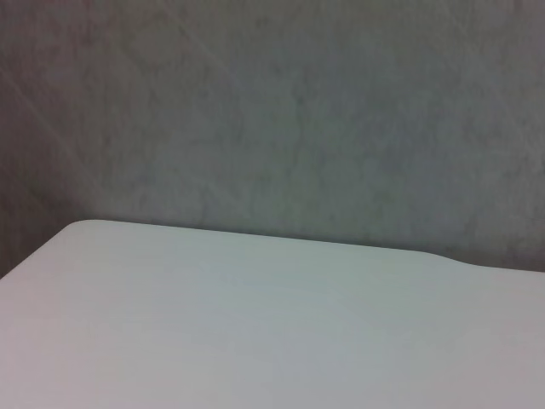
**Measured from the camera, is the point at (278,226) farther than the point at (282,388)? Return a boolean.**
True

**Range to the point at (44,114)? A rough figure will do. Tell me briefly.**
24in or so.

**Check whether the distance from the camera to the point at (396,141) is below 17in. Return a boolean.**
False

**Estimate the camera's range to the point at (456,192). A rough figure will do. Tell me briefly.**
Its depth is about 23in.

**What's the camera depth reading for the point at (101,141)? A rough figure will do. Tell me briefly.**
Maybe 24in.

